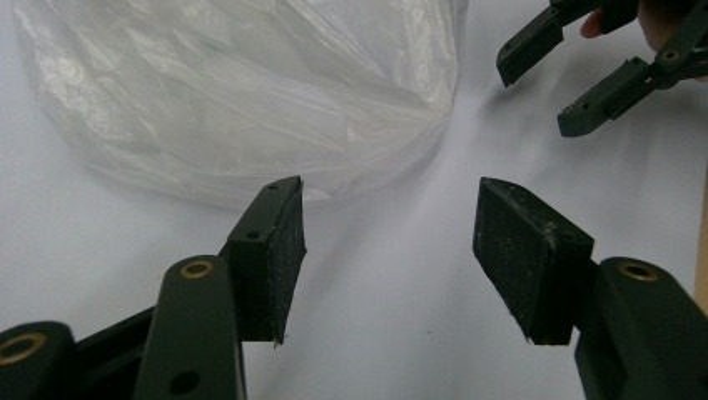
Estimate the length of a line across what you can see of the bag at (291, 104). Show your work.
Physical size: about 20.7 cm
Edges: (40, 104), (451, 104)
Size in the image = 451 - 40 = 411 px
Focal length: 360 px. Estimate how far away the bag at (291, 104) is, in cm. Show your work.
Depth = focal length * physical size / size in the image = 360 * 20.7 / 411 = 18.1 cm
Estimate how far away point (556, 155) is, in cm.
21.6
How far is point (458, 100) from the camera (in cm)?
22.0
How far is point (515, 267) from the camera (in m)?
0.083
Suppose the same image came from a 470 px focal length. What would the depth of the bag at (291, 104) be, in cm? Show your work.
Depth = focal length * physical size / size in the image = 470 * 20.7 / 411 = 23.7 cm
